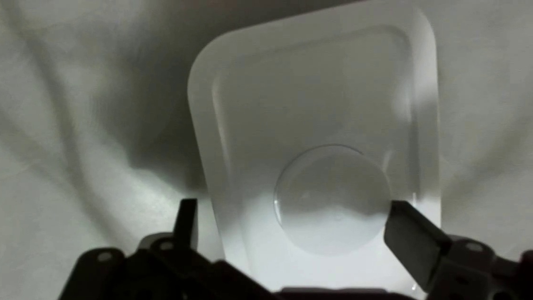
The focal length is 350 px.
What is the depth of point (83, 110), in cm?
17.0
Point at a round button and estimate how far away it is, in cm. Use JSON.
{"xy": [331, 196], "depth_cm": 15.3}
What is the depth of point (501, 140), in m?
0.198
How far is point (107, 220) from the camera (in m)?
0.188
